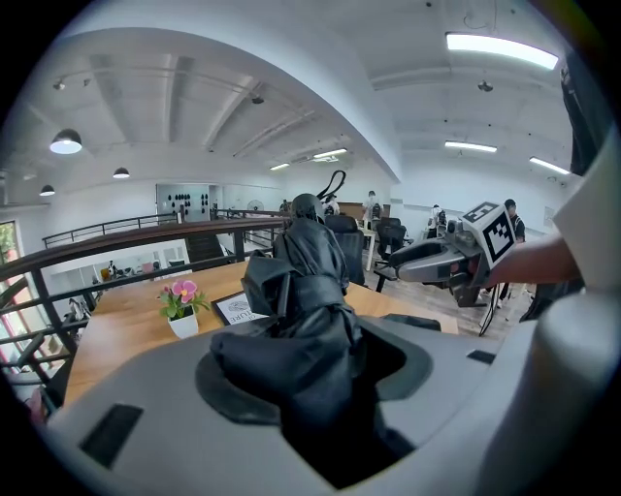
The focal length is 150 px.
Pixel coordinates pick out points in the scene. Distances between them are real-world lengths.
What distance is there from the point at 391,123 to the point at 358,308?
4.120 meters

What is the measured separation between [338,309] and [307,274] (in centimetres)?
3.2

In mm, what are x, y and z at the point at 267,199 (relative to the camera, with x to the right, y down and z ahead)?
(-1630, -1764, 5208)

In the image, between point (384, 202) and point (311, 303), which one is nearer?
point (311, 303)

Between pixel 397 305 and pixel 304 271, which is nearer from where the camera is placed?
pixel 304 271

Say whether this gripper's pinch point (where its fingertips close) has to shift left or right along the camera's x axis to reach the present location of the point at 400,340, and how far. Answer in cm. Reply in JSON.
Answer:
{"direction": "right", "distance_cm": 4.0}

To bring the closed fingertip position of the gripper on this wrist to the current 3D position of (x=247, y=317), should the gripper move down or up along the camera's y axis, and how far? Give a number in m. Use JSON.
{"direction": "down", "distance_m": 0.151}

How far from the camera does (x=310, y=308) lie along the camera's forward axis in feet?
0.295

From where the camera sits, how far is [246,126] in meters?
3.243

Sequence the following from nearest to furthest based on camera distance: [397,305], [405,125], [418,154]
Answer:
[397,305] < [405,125] < [418,154]

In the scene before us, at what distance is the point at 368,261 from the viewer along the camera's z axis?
262.9cm

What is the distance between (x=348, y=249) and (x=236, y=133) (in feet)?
16.050

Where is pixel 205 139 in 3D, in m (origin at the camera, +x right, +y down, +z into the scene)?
(-3.436, -3.464, 3.501)

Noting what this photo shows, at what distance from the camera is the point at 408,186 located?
3.741 meters

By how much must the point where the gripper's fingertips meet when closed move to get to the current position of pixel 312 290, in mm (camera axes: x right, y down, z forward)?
(-7, -24, -16)

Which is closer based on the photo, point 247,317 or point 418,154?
point 247,317

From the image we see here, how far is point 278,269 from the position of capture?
9.8 centimetres

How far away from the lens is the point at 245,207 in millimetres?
5119

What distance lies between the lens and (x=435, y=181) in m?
3.251

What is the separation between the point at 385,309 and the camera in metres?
0.452

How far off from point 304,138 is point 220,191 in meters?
3.605

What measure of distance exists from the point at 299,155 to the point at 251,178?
203.6 centimetres

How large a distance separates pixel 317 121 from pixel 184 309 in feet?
14.061

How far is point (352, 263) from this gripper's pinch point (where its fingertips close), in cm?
129.0

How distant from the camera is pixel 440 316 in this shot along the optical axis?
0.389 meters

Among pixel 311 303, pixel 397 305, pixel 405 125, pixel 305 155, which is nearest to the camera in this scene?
pixel 311 303

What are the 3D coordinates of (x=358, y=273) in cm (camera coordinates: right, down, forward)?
(45.2, 26.4, 133.4)
